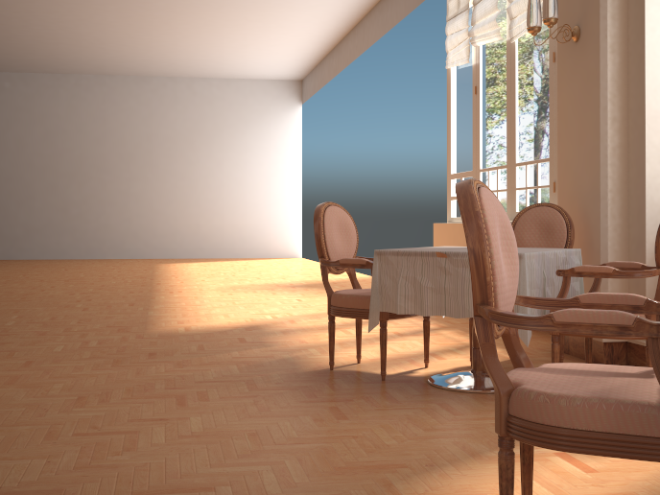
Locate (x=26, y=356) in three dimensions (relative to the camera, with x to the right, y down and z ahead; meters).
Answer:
(-1.84, 0.66, 5.12)

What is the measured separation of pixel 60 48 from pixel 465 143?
9.67 metres

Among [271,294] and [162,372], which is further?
[271,294]

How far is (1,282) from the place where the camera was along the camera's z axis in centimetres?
1127

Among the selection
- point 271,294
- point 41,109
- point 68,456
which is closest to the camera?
point 68,456

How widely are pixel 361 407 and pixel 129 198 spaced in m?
15.4

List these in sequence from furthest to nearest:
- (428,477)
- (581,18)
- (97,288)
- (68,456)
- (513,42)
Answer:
1. (97,288)
2. (513,42)
3. (581,18)
4. (68,456)
5. (428,477)

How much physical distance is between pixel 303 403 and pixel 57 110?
15726 millimetres

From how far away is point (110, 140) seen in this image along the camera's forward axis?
719 inches

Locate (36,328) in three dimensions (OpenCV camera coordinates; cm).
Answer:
(-224, 62, 645)

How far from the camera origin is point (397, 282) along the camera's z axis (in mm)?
4140

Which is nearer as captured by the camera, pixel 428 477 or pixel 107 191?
pixel 428 477

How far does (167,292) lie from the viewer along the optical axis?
32.2ft

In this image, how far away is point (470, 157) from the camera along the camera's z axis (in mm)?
8373

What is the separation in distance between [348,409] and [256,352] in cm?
167

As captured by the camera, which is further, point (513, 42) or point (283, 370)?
point (513, 42)

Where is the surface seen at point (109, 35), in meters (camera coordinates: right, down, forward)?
(-3.78, -3.63, 14.35)

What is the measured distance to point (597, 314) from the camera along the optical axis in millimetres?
1873

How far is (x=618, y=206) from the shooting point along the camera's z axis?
4.89 m

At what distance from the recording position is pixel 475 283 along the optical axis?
6.72 feet

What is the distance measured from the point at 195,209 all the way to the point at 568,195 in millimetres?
14100

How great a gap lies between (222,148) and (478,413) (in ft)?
51.3

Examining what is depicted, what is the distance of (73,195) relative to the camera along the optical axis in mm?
18141
